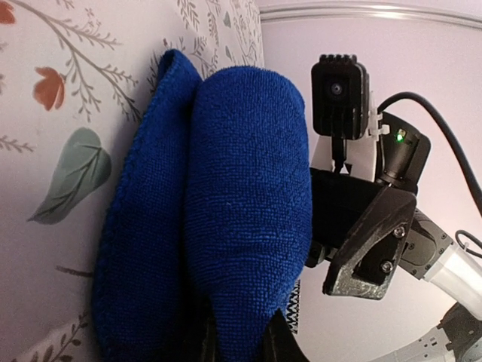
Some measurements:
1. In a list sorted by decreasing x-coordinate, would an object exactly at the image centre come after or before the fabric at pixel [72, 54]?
before
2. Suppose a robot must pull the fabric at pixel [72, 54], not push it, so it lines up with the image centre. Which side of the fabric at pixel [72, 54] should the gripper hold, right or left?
right
